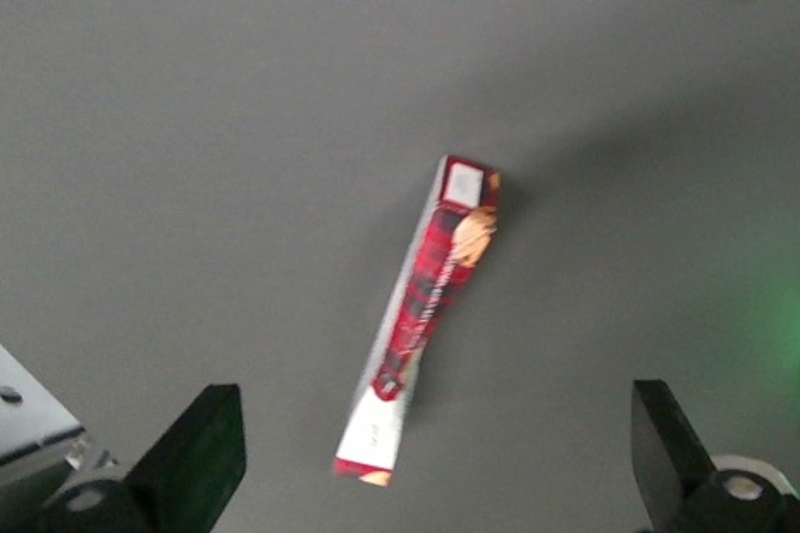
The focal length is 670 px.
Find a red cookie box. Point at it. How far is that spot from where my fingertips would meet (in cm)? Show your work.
Where the fingertips would meet: at (432, 384), depth: about 16.3 cm
Red cookie box: at (422, 313), depth: about 42.4 cm
Forward = object depth - fingertip depth = 42.4 - 16.3 = 26.1 cm
Right of the fingertips: about -2.6 cm
Down from the fingertips: about 3.8 cm
Distance = sqrt(forward^2 + right^2 + down^2) = sqrt(26.1^2 + (-2.6)^2 + 3.8^2) = 26.5 cm
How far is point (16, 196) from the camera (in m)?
0.484
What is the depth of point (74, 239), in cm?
49.9
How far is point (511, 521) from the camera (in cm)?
64.2
